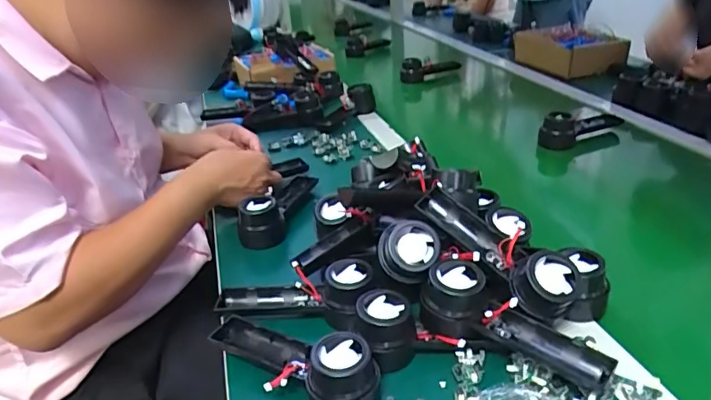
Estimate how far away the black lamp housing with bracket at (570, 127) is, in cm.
86.2
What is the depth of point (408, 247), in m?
0.456
